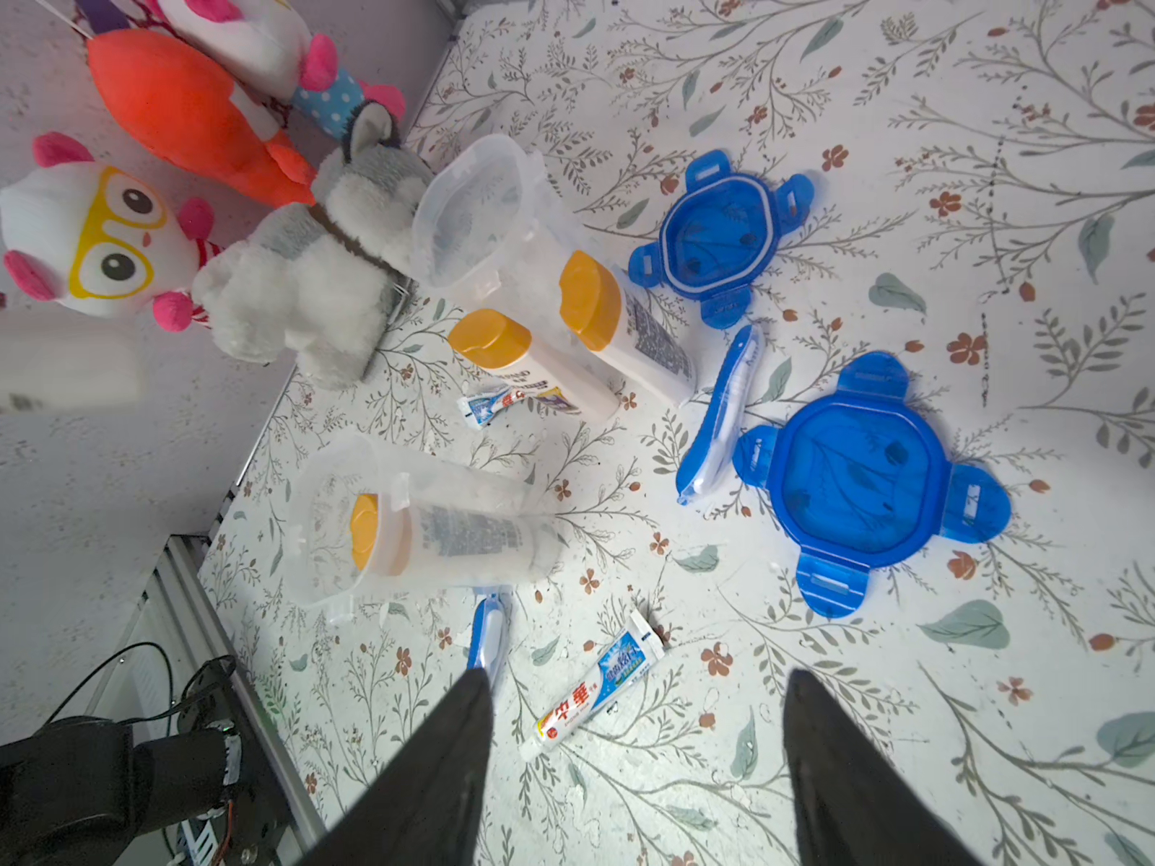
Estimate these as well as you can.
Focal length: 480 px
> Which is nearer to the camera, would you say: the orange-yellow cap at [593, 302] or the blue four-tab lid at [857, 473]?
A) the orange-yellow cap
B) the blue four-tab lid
A
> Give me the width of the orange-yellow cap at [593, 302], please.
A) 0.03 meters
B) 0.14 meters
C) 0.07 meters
A
